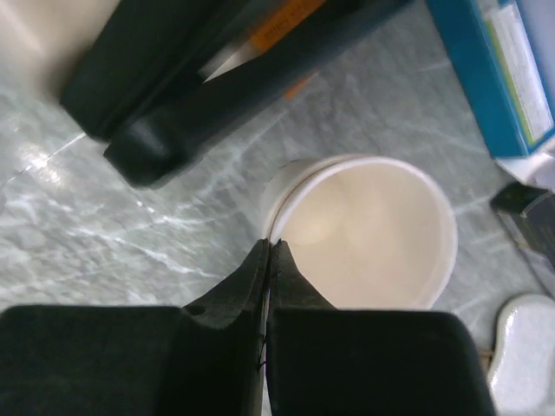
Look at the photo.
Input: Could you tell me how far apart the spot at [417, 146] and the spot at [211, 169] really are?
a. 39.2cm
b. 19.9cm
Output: b
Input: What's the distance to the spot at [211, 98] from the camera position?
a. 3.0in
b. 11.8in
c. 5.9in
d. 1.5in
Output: a
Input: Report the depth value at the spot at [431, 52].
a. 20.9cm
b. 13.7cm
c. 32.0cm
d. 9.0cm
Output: c
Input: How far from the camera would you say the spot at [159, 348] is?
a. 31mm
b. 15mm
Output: a
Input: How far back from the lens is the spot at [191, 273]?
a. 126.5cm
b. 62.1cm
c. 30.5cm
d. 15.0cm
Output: c
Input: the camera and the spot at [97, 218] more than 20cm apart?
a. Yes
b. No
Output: a
